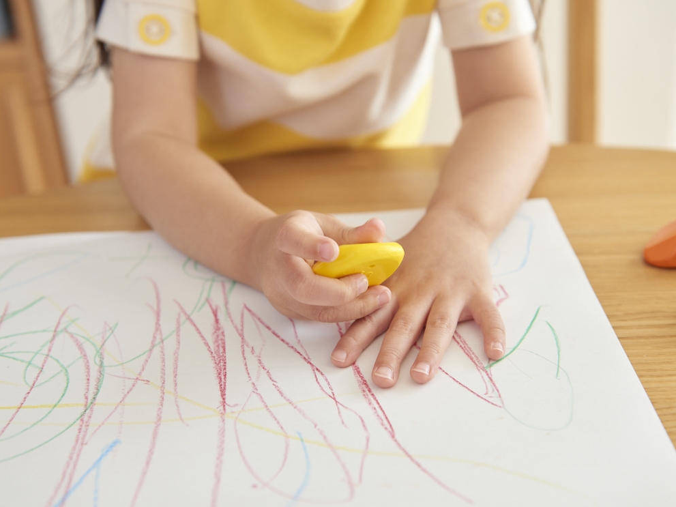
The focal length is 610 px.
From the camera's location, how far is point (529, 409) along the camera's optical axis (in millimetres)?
252

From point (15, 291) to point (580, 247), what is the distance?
350 mm

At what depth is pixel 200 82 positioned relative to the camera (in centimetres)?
59

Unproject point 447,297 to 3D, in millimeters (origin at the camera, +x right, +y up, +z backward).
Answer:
(59, -24, -322)

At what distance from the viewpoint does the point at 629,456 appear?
0.23 metres

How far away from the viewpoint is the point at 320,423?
26 cm

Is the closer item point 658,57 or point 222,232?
point 222,232

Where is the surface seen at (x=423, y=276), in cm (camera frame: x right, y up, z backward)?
(5, -1, -34)

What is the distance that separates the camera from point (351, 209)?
0.45 m

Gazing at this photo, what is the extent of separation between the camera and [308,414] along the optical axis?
0.86 ft

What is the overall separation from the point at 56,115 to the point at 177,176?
1.00 m

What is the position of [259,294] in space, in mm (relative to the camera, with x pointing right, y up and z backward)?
(-46, -24, -361)

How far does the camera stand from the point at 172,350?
1.02 ft

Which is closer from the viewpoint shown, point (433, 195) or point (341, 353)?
point (341, 353)

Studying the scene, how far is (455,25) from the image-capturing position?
50cm

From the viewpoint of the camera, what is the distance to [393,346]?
0.29 metres

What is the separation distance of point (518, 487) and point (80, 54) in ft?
4.32

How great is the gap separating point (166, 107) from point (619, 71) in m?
0.99

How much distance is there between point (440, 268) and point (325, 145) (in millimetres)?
286

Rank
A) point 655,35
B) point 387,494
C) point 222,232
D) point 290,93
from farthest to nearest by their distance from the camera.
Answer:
point 655,35
point 290,93
point 222,232
point 387,494

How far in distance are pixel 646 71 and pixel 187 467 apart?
122cm

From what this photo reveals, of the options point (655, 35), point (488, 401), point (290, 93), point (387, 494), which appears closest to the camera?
point (387, 494)

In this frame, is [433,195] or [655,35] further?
[655,35]
